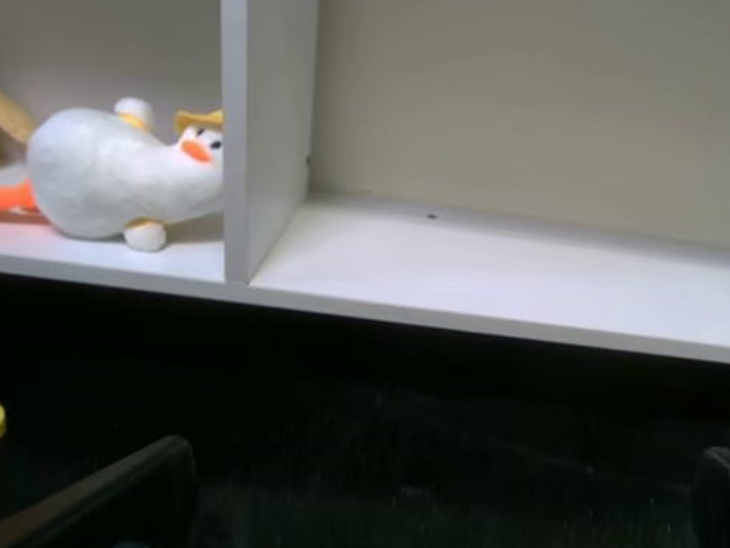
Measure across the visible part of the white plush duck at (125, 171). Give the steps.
Physical size: about 8.5 cm
Edge pixels: (113, 235), (140, 101)
Size in pixels = sqrt((140 - 113)^2 + (235 - 101)^2) = 137 px
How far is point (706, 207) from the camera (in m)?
0.491
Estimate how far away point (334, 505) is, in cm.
28.1
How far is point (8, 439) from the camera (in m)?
0.284
